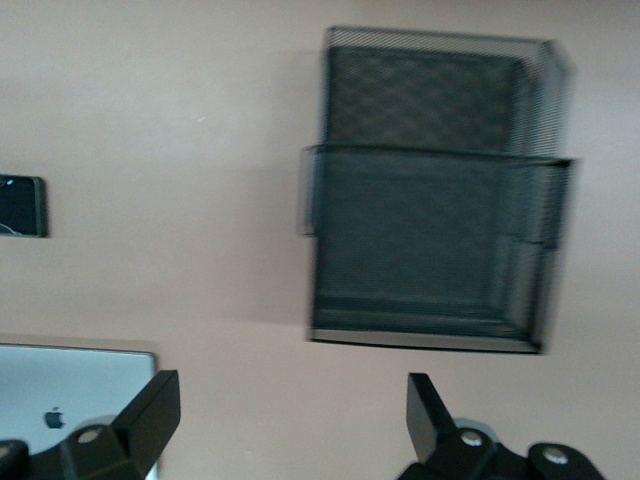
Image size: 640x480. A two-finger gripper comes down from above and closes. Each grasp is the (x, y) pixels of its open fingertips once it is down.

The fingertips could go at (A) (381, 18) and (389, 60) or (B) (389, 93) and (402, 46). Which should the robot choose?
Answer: A

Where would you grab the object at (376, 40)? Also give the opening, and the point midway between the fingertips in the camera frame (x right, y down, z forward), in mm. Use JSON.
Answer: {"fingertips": [[349, 18], [356, 54]], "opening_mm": 41, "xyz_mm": [36, -240, 450]}

